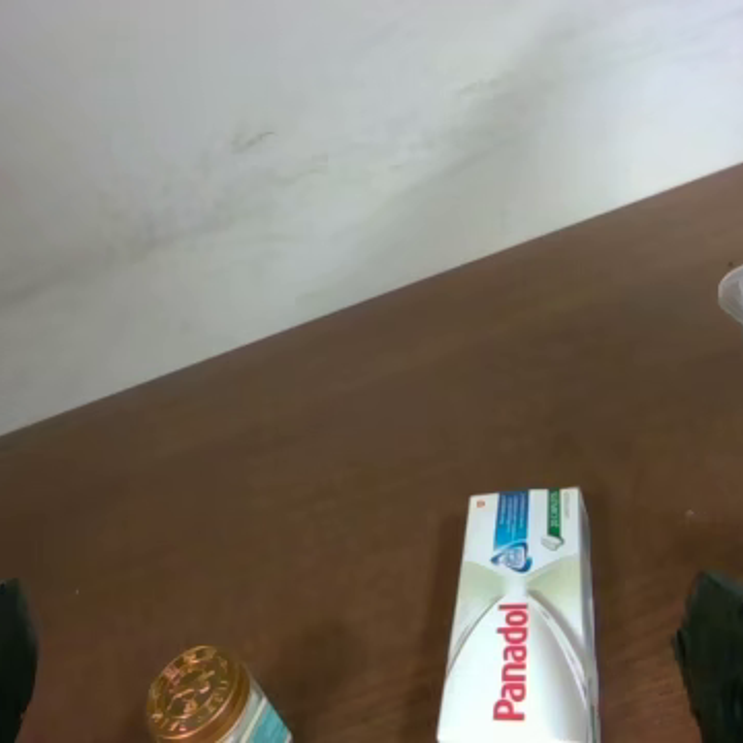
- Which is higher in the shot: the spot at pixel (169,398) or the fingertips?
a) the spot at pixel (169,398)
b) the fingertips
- a
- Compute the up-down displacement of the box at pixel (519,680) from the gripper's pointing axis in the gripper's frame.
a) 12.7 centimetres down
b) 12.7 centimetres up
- a
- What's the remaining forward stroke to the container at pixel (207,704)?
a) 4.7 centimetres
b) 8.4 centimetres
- b
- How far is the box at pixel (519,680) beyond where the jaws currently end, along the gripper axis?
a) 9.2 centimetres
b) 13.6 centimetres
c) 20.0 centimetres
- a
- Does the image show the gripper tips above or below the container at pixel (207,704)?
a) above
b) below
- a
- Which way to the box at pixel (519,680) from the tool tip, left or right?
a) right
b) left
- a
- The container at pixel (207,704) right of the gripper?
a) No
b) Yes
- a
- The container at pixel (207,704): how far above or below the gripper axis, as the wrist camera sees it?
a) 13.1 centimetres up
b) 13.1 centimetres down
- b
